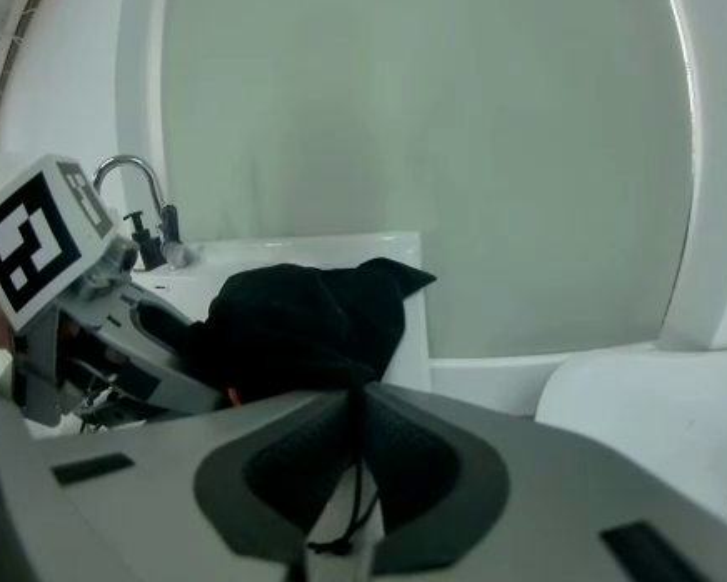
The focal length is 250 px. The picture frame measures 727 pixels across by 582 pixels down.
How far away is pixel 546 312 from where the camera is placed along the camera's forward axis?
1.882 ft

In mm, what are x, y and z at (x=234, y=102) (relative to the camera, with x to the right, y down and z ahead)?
(-330, -473, 487)

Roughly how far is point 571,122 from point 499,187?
9.19 inches

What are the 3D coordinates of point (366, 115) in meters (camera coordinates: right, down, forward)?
(0.008, -0.375, 0.463)

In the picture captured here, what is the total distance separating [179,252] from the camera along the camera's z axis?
0.45 meters

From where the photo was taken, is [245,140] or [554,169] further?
[245,140]

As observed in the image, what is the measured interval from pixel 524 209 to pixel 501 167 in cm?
10.7

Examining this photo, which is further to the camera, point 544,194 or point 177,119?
point 177,119

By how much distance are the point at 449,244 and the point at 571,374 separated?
1.152 ft

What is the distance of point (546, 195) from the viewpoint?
46.7 cm

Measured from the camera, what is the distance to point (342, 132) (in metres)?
0.49

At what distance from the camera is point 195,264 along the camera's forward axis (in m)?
0.49

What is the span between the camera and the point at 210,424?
0.06 meters

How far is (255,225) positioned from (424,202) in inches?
16.94

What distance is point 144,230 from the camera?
1.515 feet

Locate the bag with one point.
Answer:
[300, 321]

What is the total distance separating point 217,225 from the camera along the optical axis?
2.084ft
